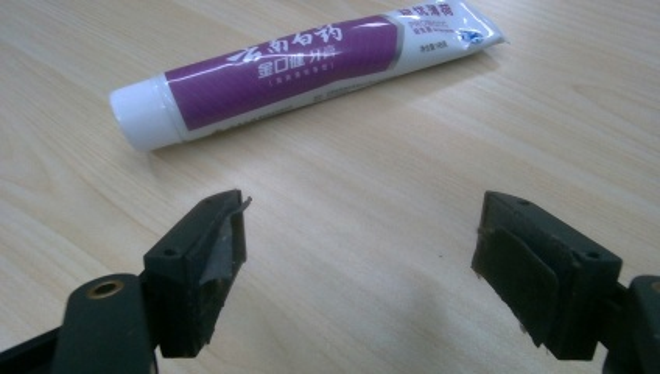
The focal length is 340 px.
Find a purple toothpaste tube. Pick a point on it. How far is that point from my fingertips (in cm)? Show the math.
Where the fingertips would meet: at (356, 206), depth ≈ 11.2 cm
Purple toothpaste tube: at (304, 66), depth ≈ 15.0 cm
Forward = object depth − fingertip depth = 15.0 − 11.2 = 3.8 cm
Right of the fingertips ≈ -2.0 cm
Down from the fingertips ≈ -6.0 cm
Straight-line distance = √(forward² + right² + down²) = √(3.8² + (-2.0)² + (-6.0)²) = 7.4 cm
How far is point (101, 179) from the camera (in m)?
0.152
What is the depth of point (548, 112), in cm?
17.4
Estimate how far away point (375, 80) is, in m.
0.172
